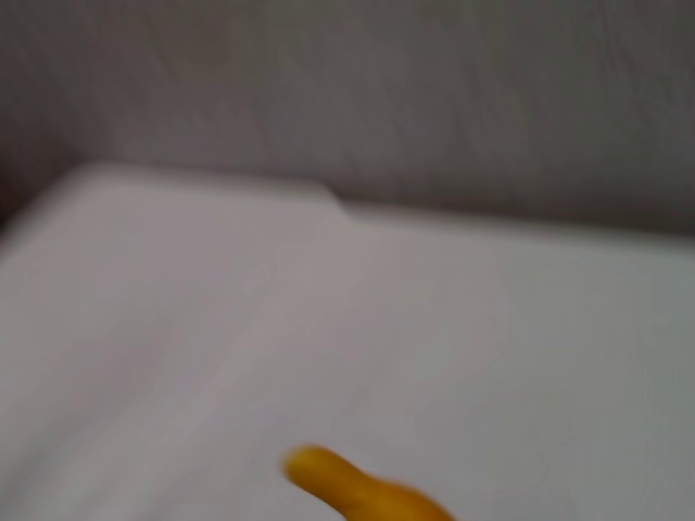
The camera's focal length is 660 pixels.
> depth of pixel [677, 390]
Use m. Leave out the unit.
0.40
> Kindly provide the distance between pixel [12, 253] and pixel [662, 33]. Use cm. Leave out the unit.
68
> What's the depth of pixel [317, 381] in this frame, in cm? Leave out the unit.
47
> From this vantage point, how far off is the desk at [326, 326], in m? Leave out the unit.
0.52
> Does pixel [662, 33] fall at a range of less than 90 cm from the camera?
Yes
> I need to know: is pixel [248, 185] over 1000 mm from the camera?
No
